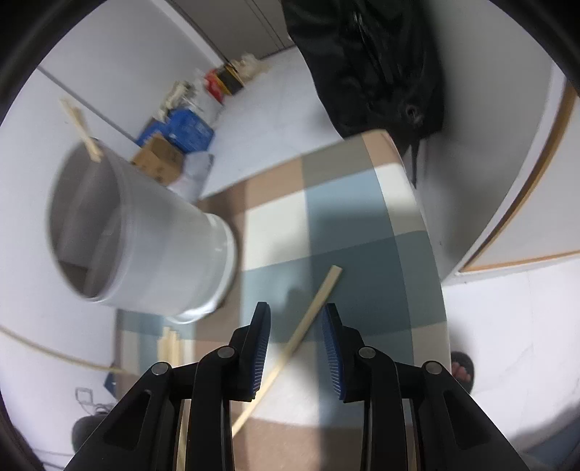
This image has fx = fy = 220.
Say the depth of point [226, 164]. 39.3 inches or so.
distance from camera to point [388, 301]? 4.8 inches from the camera.
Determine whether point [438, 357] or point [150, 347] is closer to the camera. Point [438, 357] is closer to the camera.
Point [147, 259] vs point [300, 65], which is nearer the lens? Point [147, 259].
